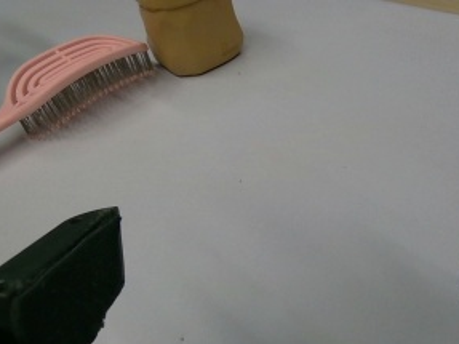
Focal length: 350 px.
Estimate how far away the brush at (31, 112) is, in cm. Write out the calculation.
Physical size ≈ 5.1 cm
Edge pixels: (12, 77), (44, 134)
Size in pixels = sqrt((44 - 12)^2 + (134 - 77)^2) = 65 px
Distance = focal length * physical size / size in pixels = 350 * 5.1 / 65 = 27.5 cm
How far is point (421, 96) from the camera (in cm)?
25.0
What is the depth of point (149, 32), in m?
0.287
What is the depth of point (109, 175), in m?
0.233
